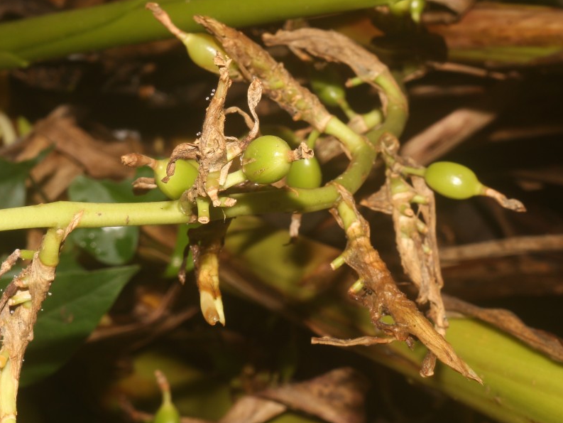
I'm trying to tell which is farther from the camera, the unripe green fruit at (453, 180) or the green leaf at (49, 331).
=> The green leaf
